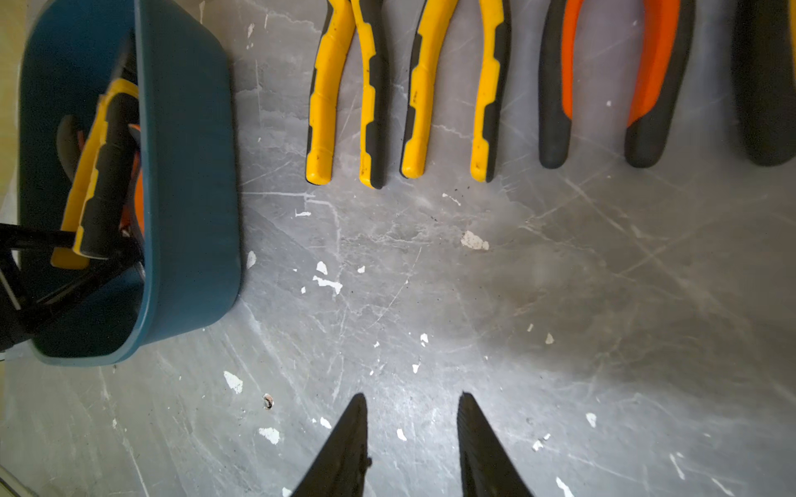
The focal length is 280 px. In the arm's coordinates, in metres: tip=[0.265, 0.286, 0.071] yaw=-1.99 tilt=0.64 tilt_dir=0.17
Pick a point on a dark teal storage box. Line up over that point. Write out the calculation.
Dark teal storage box: pixel (197, 112)
Where the gripper would land: (451, 356)
Offset right in the picture ≈ -0.157 m
Offset up in the picture ≈ 0.138 m
Picture right, in the arm's axes = (cos(yaw), sin(yaw)) = (cos(-1.99), sin(-1.99)) = (-0.407, -0.913)
Picture up, in the arm's axes = (-sin(yaw), cos(yaw)) = (0.913, -0.407)
Move = offset right * picture right + offset up * picture up = -0.157 * (-0.407, -0.913) + 0.138 * (0.913, -0.407) = (0.190, 0.087) m
Goal = tip + move = (0.265, 0.286) + (0.190, 0.087) = (0.455, 0.373) m
Length of the move = sqrt(0.190^2 + 0.087^2) = 0.209 m
Lined up to begin with (within 0.02 m)? 0.209 >= 0.02, so no
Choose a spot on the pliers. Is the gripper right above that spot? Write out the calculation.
Pliers: pixel (661, 66)
Where the gripper would land: (451, 356)
Offset right in the picture ≈ 0.090 m
Offset up in the picture ≈ 0.120 m
Picture right, in the arm's axes = (cos(yaw), sin(yaw)) = (cos(-1.99), sin(-1.99)) = (-0.407, -0.913)
Picture up, in the arm's axes = (-sin(yaw), cos(yaw)) = (0.913, -0.407)
Move = offset right * picture right + offset up * picture up = 0.090 * (-0.407, -0.913) + 0.120 * (0.913, -0.407) = (0.073, -0.131) m
Goal = tip + move = (0.265, 0.286) + (0.073, -0.131) = (0.338, 0.155) m
Length of the move = sqrt(0.073^2 + (-0.131)^2) = 0.150 m
Lined up (within 0.02 m)? 0.150 >= 0.02, so no
